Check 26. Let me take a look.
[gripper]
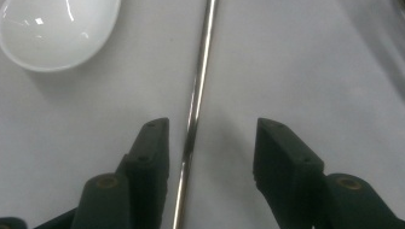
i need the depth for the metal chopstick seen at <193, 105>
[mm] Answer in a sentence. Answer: The metal chopstick seen at <193, 105> has a depth from the camera of 128mm.
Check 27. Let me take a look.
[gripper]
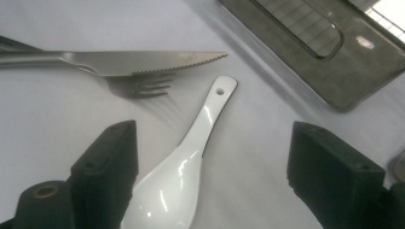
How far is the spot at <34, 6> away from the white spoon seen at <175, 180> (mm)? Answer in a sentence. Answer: The spot at <34, 6> and the white spoon seen at <175, 180> sit about 212mm from each other.
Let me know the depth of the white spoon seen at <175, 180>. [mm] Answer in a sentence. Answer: The distance from the camera to the white spoon seen at <175, 180> is 169mm.
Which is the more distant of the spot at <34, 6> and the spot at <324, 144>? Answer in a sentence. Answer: Of the two, the spot at <34, 6> and the spot at <324, 144>, the farther is the spot at <34, 6>.
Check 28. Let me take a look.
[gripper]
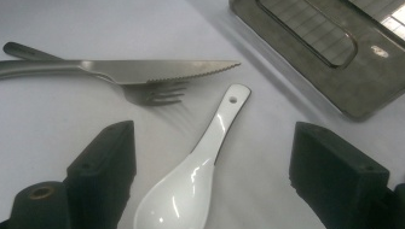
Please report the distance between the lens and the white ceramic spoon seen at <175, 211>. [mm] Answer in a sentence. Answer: The camera's distance to the white ceramic spoon seen at <175, 211> comes out to 162mm.
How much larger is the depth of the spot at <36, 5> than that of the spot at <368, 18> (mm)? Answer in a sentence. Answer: The additional distance from the camera to the spot at <36, 5>, beyond the spot at <368, 18>, is 121mm.
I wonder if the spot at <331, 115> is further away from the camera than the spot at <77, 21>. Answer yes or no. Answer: No.
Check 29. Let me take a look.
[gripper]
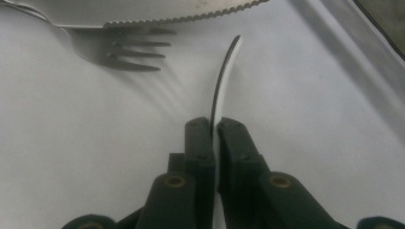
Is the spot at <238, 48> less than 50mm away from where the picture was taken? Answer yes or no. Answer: No.
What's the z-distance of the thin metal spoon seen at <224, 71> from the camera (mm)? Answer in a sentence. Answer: From the viewpoint of this photo, the thin metal spoon seen at <224, 71> is 125mm away.
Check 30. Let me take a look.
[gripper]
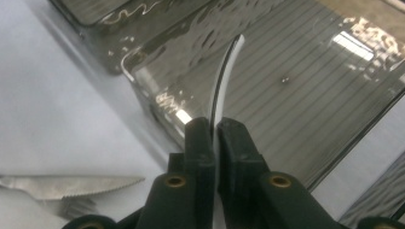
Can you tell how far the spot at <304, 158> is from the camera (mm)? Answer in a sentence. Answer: Along the camera's viewing axis, the spot at <304, 158> is 240mm out.
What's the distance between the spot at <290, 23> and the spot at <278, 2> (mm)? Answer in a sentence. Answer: Measured in 3D, the distance from the spot at <290, 23> to the spot at <278, 2> is 30mm.
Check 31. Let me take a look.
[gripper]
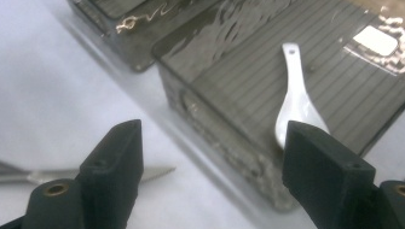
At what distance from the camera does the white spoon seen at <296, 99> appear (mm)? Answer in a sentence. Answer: The white spoon seen at <296, 99> lies at roughly 240mm from the camera.
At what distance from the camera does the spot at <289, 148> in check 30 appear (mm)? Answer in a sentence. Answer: From the look of it, the spot at <289, 148> in check 30 is 244mm from the camera.
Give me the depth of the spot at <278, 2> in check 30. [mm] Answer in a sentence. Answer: The depth of the spot at <278, 2> in check 30 is 309mm.
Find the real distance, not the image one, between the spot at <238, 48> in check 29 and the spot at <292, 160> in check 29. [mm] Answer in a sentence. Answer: The spot at <292, 160> in check 29 lies at a distance from the spot at <238, 48> in check 29 of about 58mm.
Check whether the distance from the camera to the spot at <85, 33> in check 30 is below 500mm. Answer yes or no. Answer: Yes.
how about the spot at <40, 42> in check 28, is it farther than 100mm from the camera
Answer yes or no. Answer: Yes.
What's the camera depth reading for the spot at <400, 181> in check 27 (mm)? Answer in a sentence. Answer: The depth at the spot at <400, 181> in check 27 is 177mm.
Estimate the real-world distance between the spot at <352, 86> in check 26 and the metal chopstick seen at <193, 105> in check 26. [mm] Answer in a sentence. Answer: Taking depth into account, the spot at <352, 86> in check 26 and the metal chopstick seen at <193, 105> in check 26 are 79mm apart.
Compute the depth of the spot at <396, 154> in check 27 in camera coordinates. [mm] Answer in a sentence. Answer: The picture puts the spot at <396, 154> in check 27 at a depth of 187mm.
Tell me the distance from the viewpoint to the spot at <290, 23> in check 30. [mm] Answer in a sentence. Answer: The spot at <290, 23> in check 30 appears at a camera distance of 303mm.
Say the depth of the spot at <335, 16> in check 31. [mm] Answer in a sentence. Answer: Along the camera's viewing axis, the spot at <335, 16> in check 31 is 304mm out.
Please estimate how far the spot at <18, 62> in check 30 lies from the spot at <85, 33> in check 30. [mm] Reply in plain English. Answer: Straight-line distance, the spot at <18, 62> in check 30 to the spot at <85, 33> in check 30: 128mm.
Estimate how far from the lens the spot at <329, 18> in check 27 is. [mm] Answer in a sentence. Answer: The distance between the lens and the spot at <329, 18> in check 27 is 151mm.
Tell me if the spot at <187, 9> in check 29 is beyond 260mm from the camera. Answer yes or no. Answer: No.
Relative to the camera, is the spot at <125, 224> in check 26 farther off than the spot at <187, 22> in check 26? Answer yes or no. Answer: No.
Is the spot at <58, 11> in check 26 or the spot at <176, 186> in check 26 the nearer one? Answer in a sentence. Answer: In the depth comparison of the spot at <58, 11> in check 26 and the spot at <176, 186> in check 26, the closer one is the spot at <58, 11> in check 26.
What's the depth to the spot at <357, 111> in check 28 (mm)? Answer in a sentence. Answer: The range from the camera to the spot at <357, 111> in check 28 is 183mm.
